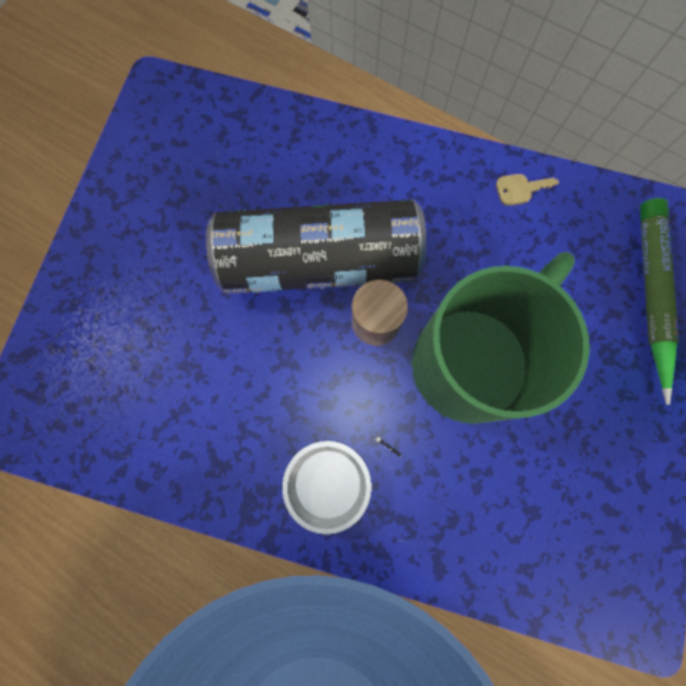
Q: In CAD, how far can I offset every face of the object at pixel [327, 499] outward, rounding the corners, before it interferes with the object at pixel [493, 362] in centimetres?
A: 5.7
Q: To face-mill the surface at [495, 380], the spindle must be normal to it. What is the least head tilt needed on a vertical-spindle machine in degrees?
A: 0
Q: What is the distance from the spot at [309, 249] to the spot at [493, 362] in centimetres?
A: 14.4
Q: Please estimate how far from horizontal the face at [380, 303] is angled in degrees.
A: 0
